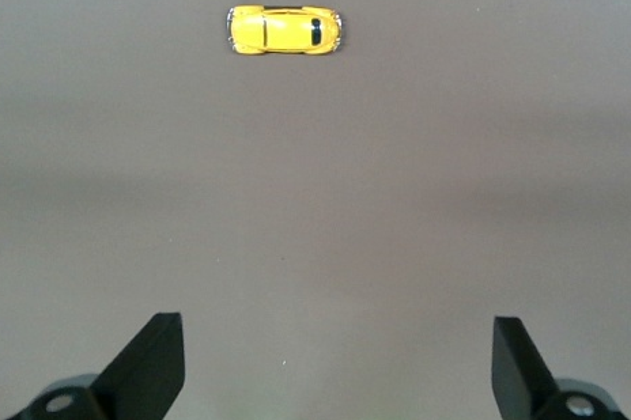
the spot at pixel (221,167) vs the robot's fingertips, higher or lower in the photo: higher
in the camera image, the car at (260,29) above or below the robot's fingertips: above
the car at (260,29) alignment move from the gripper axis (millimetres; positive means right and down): (-98, -122)
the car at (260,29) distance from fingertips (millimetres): 392
